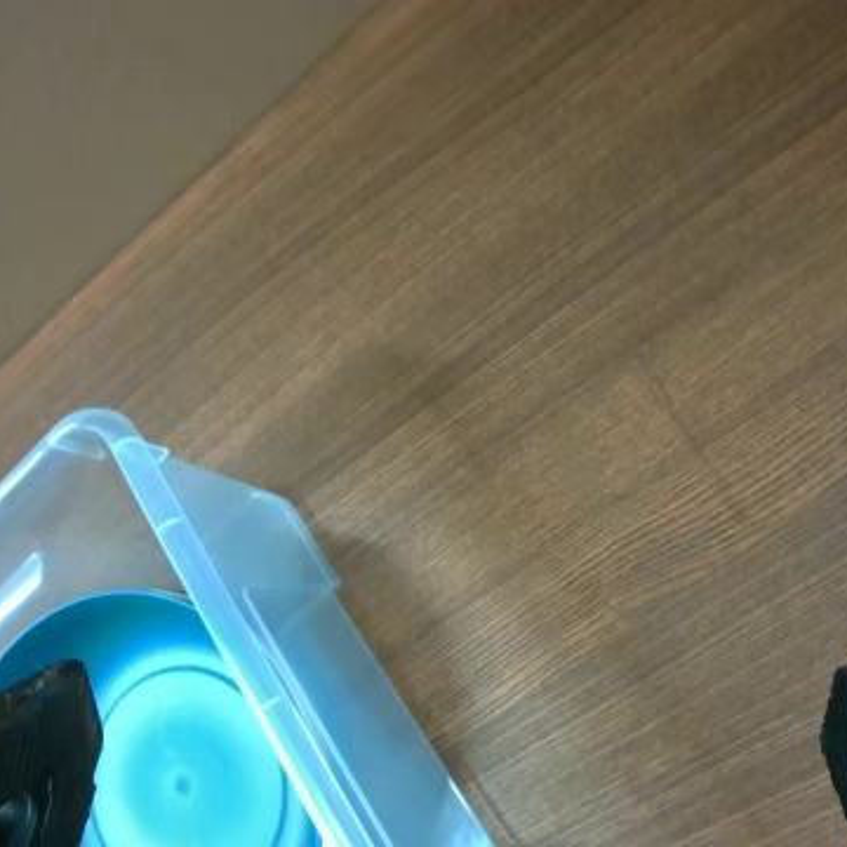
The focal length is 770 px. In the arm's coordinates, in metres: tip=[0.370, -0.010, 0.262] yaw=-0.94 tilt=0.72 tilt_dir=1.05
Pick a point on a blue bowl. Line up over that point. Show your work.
Blue bowl: pixel (191, 784)
Spot straight below the gripper: (682, 619)
Offset right in the picture ≈ -0.238 m
Offset up in the picture ≈ -0.083 m
Picture right, in the arm's axes = (cos(yaw), sin(yaw)) = (cos(-0.94), sin(-0.94)) = (0.590, -0.808)
Picture up, in the arm's axes = (-sin(yaw), cos(yaw)) = (0.808, 0.590)
Move = offset right * picture right + offset up * picture up = -0.238 * (0.590, -0.808) + (-0.083) * (0.808, 0.590) = (-0.207, 0.143) m
New position = tip + move = (0.370, -0.010) + (-0.207, 0.143) = (0.163, 0.133) m
Distance to move = sqrt((-0.207)^2 + 0.143^2) = 0.252 m
Lined up before the move (within 0.02 m)? 0.252 >= 0.02, so no
